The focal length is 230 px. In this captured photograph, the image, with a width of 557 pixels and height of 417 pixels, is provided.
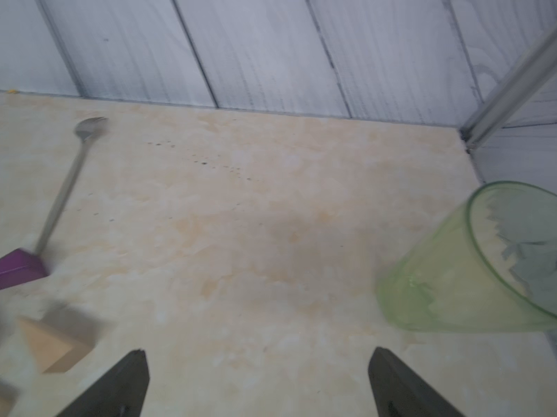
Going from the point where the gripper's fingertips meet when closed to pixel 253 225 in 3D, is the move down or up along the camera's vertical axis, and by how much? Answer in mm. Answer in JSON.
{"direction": "up", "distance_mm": 34}

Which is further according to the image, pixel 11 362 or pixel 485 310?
pixel 11 362

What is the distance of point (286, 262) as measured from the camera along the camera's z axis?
0.864ft

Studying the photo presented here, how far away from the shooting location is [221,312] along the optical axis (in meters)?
0.231

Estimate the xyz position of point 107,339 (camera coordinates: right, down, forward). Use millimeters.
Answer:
(-165, 118, 209)

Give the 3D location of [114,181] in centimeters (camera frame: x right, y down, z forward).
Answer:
(-21.8, -3.3, 29.5)

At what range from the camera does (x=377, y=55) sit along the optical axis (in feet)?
1.089

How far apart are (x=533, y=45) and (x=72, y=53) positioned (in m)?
0.624

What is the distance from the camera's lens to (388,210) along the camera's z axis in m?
0.310

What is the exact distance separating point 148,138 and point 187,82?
0.340 feet

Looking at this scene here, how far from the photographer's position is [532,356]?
0.240 meters

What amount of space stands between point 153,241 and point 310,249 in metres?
0.181

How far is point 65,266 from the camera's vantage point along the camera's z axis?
237mm

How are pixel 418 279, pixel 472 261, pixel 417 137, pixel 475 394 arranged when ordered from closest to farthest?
pixel 472 261 < pixel 418 279 < pixel 475 394 < pixel 417 137

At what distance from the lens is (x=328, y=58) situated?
33.6 centimetres

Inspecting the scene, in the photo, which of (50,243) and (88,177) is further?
(88,177)

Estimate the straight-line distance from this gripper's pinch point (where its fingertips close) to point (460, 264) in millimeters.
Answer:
129

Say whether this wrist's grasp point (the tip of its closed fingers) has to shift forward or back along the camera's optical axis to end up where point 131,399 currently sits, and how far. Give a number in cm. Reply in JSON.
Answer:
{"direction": "back", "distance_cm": 1.8}

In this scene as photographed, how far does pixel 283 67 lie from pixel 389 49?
0.139 metres

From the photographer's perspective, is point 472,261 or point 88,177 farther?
point 88,177

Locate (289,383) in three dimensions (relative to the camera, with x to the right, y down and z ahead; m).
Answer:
(0.009, 0.147, 0.209)

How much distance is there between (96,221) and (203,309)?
0.552 ft

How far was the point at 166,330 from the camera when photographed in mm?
218

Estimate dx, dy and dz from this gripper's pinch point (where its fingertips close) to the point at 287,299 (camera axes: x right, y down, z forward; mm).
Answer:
(15, 36, 150)

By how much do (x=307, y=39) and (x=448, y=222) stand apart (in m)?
0.280

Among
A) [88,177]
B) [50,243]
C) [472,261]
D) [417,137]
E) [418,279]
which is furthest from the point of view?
[417,137]

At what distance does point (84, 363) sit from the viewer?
198 mm
